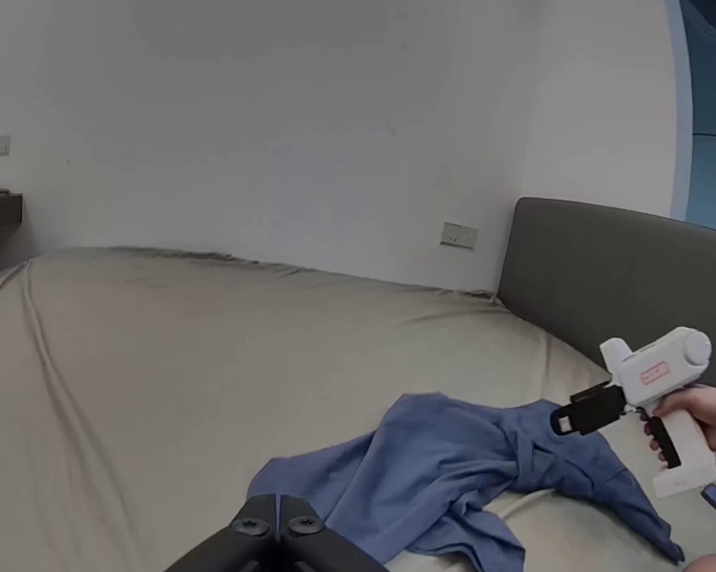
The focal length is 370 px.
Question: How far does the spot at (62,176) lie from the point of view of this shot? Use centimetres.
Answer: 122.5 centimetres

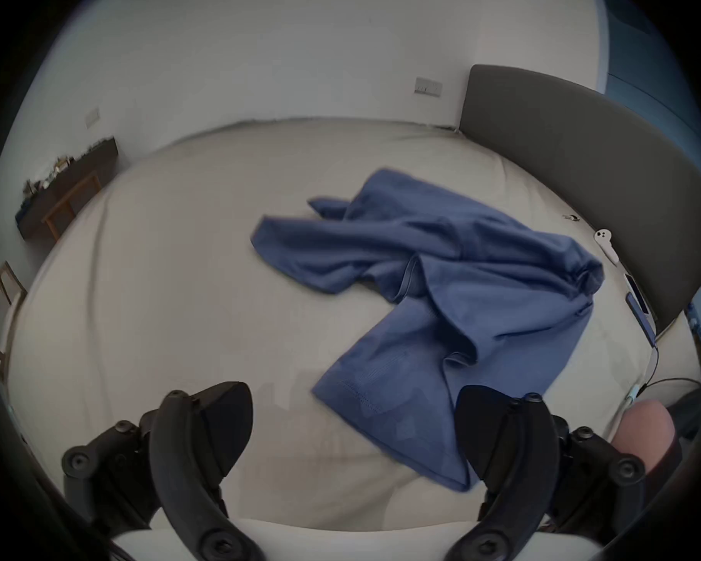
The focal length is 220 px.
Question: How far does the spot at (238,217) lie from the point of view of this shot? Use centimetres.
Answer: 29.9 centimetres

